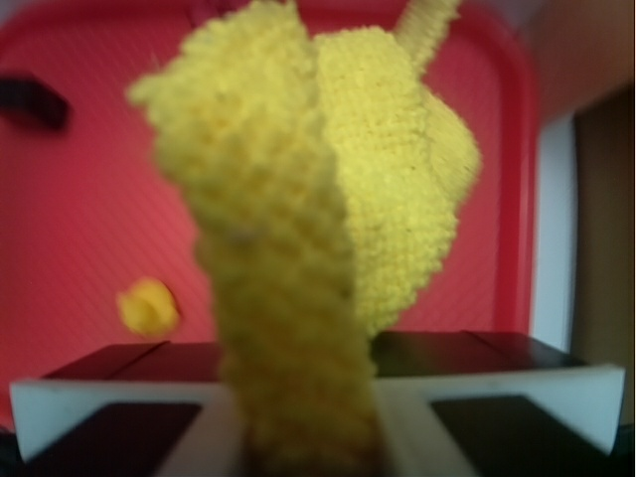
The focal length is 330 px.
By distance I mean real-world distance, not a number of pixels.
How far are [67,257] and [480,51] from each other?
32.0 centimetres

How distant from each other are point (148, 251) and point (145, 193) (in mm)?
40

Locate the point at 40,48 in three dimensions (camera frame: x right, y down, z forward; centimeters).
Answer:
(-19.5, -14.5, 21.9)

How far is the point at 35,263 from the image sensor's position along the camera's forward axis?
217 mm

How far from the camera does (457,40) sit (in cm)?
21.6

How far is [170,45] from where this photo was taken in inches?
8.63

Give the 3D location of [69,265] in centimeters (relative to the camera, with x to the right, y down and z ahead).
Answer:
(-16.1, 1.6, 21.7)

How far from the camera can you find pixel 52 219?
8.58 inches

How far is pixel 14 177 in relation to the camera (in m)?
0.218

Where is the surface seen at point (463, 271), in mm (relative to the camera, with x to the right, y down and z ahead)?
(108, 19, 217)

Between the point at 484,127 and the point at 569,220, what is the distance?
3.60 inches

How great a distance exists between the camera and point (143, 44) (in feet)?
0.720

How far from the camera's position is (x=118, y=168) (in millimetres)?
220

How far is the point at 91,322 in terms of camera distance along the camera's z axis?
0.217 m

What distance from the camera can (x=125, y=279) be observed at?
21.8 centimetres

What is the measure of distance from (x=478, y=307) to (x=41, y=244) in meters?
0.304

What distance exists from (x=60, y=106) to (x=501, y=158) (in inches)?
12.02

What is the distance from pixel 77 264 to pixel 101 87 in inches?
4.92
